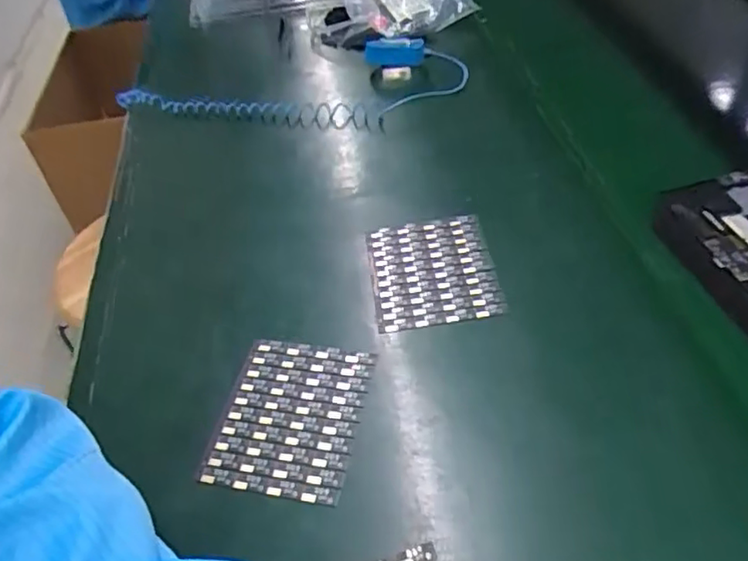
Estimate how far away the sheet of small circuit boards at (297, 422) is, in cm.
36.0
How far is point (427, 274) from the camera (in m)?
0.429
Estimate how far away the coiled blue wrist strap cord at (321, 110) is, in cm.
63.0
